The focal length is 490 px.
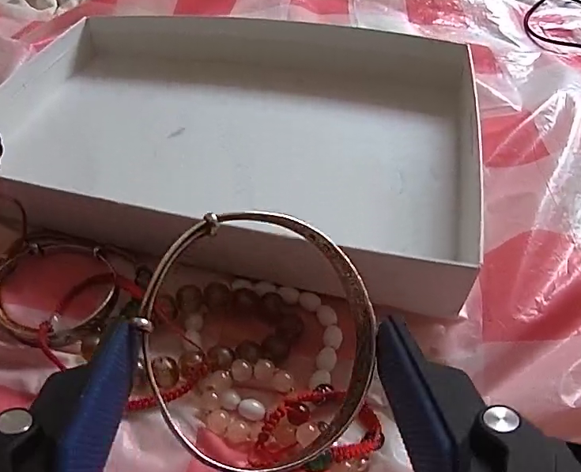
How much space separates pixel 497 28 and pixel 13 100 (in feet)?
1.34

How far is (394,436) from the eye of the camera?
0.529 feet

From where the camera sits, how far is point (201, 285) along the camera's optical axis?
207mm

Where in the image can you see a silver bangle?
(267, 341)

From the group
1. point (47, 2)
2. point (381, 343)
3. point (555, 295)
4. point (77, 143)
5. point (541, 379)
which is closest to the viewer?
point (381, 343)

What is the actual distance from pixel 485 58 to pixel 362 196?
18.5cm

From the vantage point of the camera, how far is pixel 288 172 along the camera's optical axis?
0.838 ft

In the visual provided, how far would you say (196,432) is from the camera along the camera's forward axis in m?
0.16

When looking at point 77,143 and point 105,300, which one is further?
point 77,143

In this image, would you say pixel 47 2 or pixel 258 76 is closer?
pixel 258 76

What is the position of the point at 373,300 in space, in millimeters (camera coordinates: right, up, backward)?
(34, -26, -196)

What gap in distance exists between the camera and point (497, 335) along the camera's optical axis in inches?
7.13

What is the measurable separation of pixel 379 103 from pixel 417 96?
0.03m

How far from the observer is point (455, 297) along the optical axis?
0.597ft

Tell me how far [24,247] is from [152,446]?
12.5 centimetres

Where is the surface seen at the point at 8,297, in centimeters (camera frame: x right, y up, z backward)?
(-13.1, -3.1, -19.9)

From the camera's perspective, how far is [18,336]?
18.3 cm

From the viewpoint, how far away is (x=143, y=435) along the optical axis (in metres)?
0.16
